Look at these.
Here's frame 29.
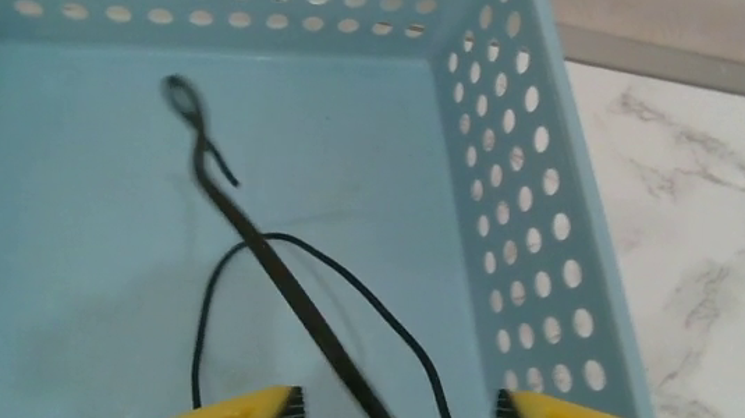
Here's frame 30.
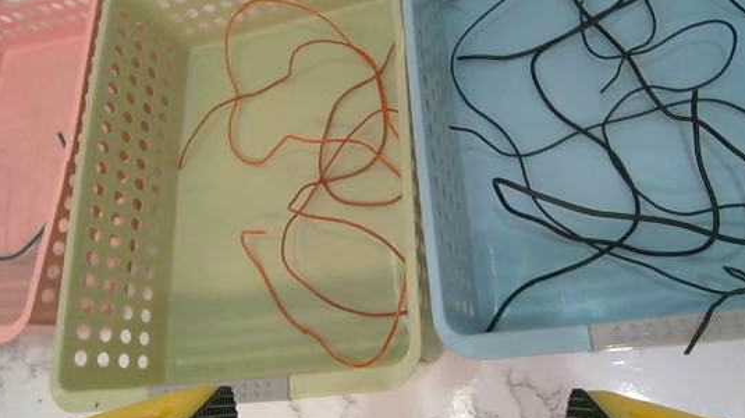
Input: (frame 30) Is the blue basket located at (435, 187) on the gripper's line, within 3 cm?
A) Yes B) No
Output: B
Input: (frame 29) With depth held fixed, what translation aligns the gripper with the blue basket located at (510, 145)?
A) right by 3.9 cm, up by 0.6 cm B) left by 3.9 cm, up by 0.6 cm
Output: A
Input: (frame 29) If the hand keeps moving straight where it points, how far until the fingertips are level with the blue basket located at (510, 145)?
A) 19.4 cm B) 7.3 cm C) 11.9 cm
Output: C
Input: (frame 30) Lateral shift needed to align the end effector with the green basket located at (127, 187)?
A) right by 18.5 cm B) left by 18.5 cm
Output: B
